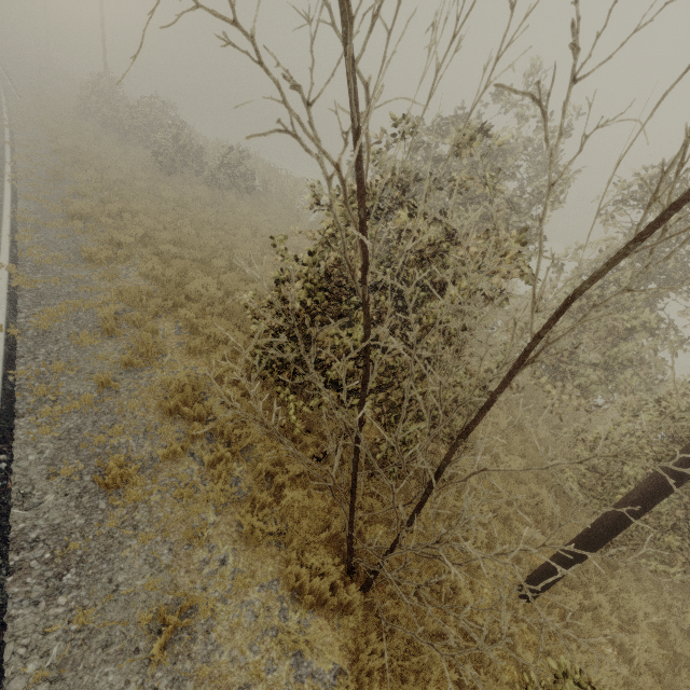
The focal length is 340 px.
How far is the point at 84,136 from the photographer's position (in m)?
22.5

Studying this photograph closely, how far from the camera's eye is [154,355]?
26.7 feet

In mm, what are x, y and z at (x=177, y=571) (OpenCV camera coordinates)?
(-2331, 3155, 4797)

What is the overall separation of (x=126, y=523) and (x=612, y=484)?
320 inches

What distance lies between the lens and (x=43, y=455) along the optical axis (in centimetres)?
560

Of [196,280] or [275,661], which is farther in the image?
[196,280]

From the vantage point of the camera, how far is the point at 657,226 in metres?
2.08

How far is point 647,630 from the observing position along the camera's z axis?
217 inches

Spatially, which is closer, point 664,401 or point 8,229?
point 664,401

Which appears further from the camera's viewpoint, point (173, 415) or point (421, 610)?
point (173, 415)

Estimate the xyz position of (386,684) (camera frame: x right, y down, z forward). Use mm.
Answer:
(501, 4096, 4168)

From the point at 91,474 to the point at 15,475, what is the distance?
962 millimetres

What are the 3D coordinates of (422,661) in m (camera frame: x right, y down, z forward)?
(1.00, 4.11, 4.48)

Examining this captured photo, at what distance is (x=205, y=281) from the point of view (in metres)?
11.0

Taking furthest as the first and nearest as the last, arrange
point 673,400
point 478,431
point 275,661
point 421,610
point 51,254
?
point 51,254, point 478,431, point 673,400, point 421,610, point 275,661

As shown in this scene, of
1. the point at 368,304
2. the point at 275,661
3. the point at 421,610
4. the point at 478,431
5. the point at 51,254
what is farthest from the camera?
the point at 51,254

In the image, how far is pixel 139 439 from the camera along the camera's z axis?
6289 millimetres

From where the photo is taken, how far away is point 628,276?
6.40 metres

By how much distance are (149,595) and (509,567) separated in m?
5.87

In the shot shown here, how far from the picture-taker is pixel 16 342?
24.1 feet

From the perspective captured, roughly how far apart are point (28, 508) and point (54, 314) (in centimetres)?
518

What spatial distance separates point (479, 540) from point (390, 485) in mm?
3596
